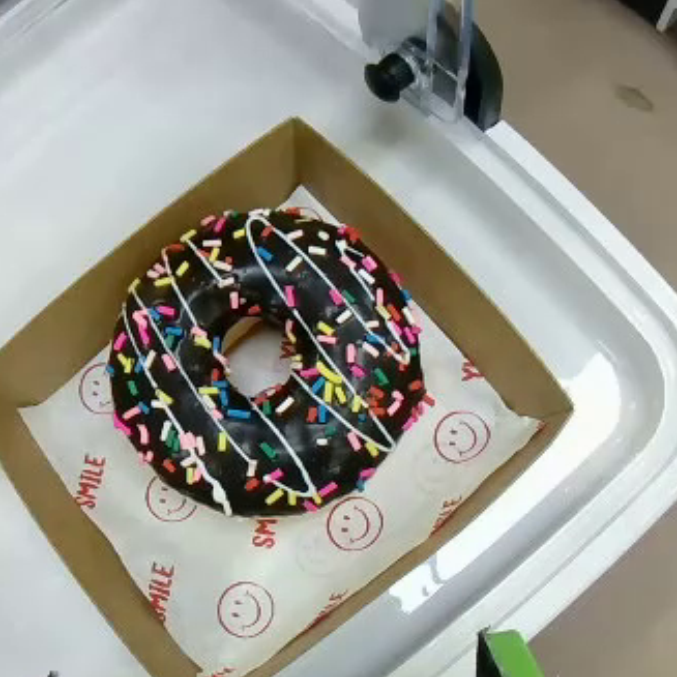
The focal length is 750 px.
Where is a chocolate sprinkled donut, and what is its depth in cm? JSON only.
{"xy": [284, 452], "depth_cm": 20.7}
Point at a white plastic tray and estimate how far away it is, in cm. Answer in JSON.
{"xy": [174, 40], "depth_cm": 27.5}
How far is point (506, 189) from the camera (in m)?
0.22
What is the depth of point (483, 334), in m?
0.22
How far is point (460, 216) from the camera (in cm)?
23.7
